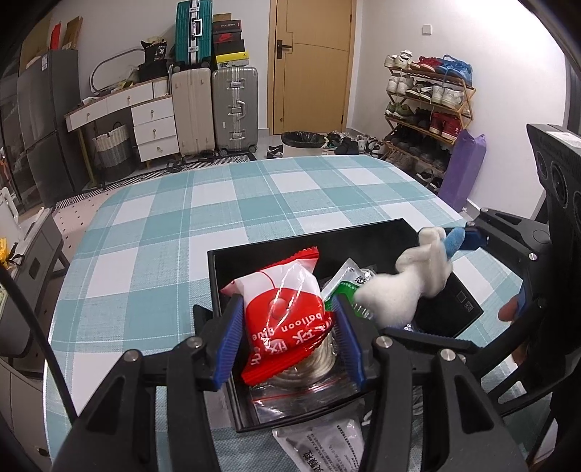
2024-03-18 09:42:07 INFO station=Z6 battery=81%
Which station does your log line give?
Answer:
Z6
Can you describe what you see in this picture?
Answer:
Black grippers are working over a black bin holding a red and white packet and other items, on a table in a room with suitcases, a wooden door and a shoe rack in the background.
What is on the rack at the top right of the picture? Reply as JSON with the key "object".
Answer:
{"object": "shoes"}
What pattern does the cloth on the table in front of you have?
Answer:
Checks in pale blue and white
Find the distance between the black tray near [224, 276] and the table near [163, 236].
Answer:
17.2 cm
